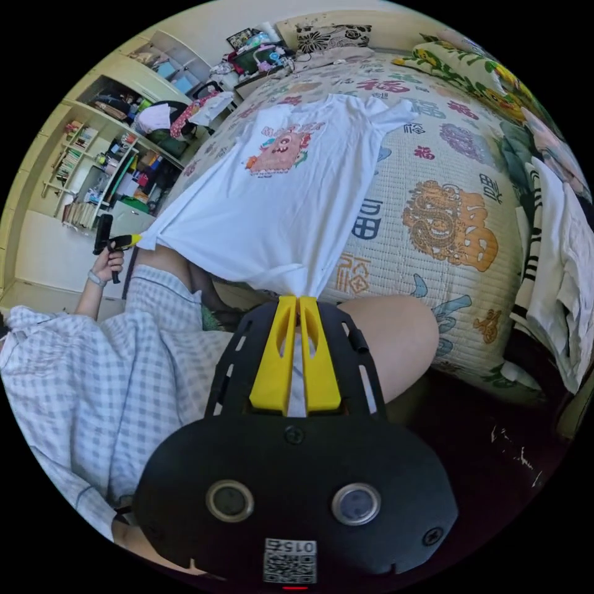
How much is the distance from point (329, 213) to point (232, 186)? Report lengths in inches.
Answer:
Close to 12.7in.
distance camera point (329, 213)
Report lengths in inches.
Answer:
Somewhere near 10.8in.
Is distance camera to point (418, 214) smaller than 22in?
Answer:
Yes.
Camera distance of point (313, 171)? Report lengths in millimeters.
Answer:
The camera is 313mm from point (313, 171).
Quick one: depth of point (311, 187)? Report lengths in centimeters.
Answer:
Around 30.9cm.
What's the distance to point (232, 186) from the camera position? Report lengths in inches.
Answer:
Depth: 16.0in.
